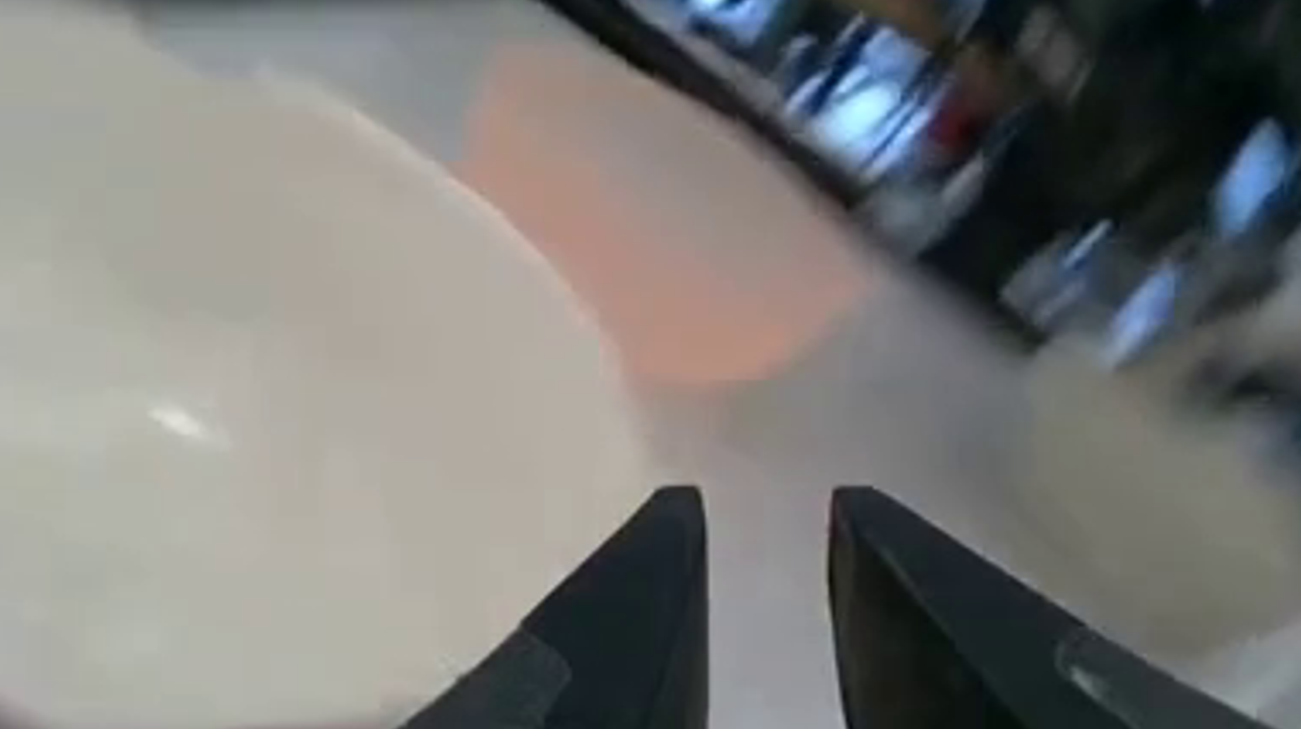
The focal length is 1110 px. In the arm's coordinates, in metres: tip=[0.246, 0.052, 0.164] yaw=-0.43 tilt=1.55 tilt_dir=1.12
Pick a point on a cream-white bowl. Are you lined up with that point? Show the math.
Cream-white bowl: at (1, 374)
Going straight down, the gripper lands: below the picture
Gap right in the picture ≈ -0.103 m
Gap up in the picture ≈ 0.106 m
Picture right, in the arm's axes = (cos(yaw), sin(yaw)) = (cos(-0.43), sin(-0.43)) = (0.909, -0.417)
Picture up, in the arm's axes = (-sin(yaw), cos(yaw)) = (0.417, 0.909)
Move = gap right · picture right + gap up · picture up = -0.103 · (0.909, -0.417) + 0.106 · (0.417, 0.909) = (-0.049, 0.139) m
Goal = tip + move = (0.246, 0.052) + (-0.049, 0.139) = (0.197, 0.191) m
Distance to move = √((-0.049)² + 0.139²) = 0.147 m
Lined up (within 0.02 m)? 0.147 ≥ 0.02, so no
